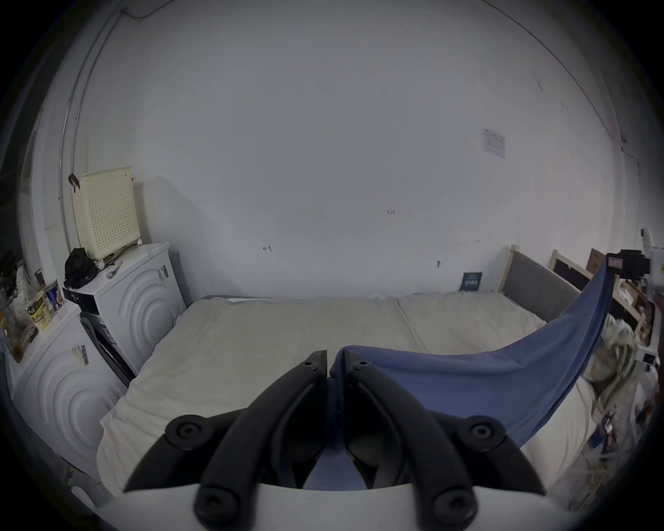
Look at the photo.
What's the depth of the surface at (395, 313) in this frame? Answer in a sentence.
It's about 0.919 m away.
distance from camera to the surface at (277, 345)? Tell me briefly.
About 0.718 m.
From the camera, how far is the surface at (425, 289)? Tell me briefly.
Depth: 1.137 m.
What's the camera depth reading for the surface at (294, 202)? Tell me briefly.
0.929 m from the camera.
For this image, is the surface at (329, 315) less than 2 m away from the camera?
Yep
